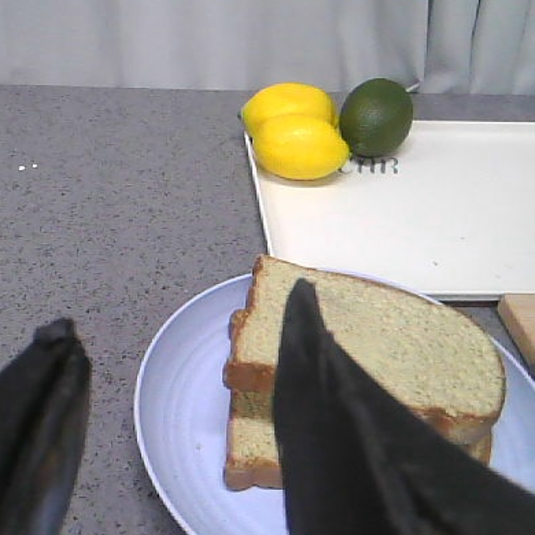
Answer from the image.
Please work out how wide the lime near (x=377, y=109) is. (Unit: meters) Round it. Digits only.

0.06

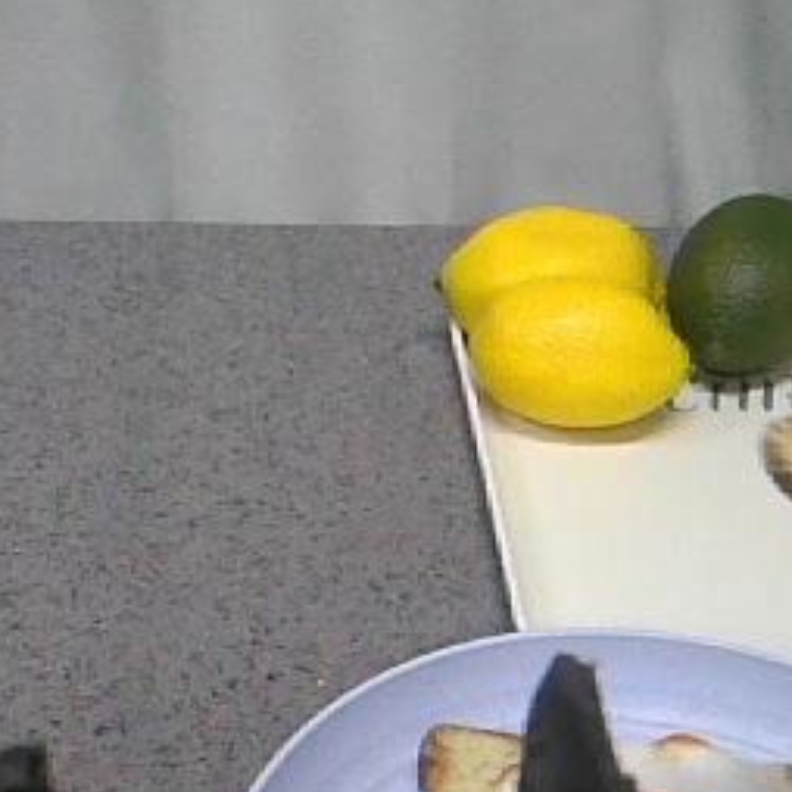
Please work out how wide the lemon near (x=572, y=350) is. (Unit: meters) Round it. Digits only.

0.06

